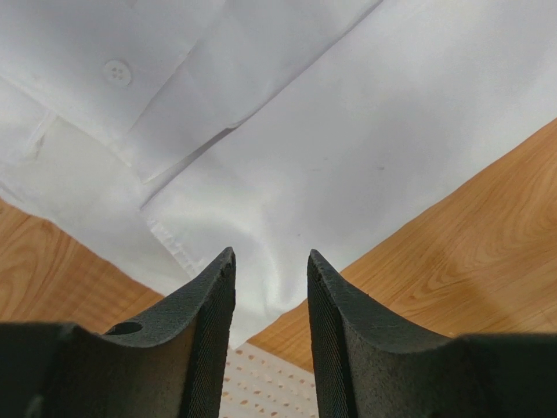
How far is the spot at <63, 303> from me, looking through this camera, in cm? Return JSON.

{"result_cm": 24.7}

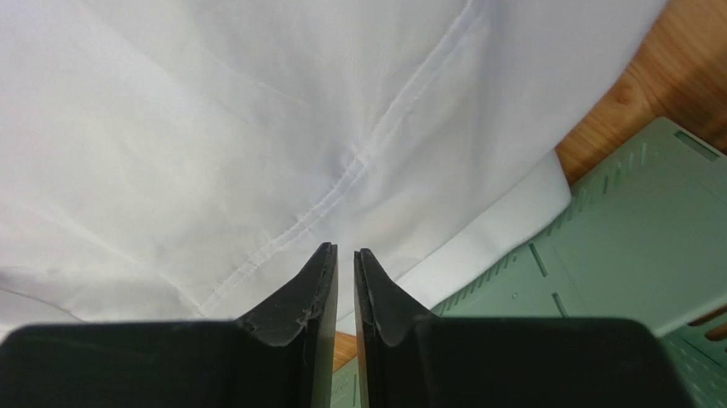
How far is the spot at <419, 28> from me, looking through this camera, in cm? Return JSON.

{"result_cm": 16.7}

